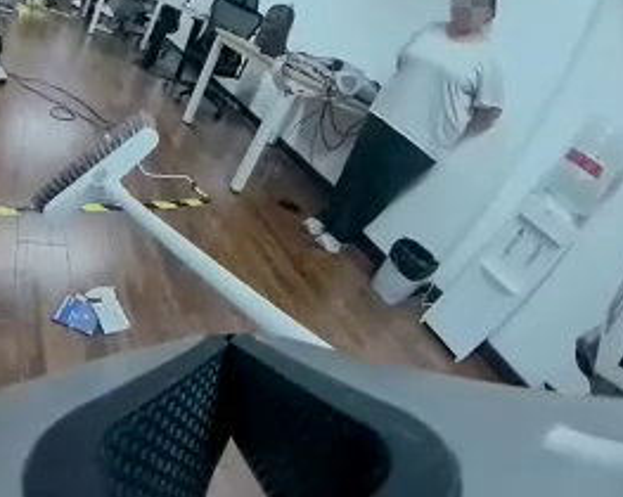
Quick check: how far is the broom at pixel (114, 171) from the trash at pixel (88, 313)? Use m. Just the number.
0.59
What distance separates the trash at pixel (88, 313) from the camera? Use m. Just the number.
0.89
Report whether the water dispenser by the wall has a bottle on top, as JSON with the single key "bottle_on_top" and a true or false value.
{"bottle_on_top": true}
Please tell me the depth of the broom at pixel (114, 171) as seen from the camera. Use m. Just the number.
0.49
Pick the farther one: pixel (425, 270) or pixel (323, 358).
pixel (425, 270)
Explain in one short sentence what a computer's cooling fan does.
A cooling fan moves air through the computer to carry heat away from its parts.
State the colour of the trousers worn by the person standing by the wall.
The person's trousers are black.
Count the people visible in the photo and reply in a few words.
One person
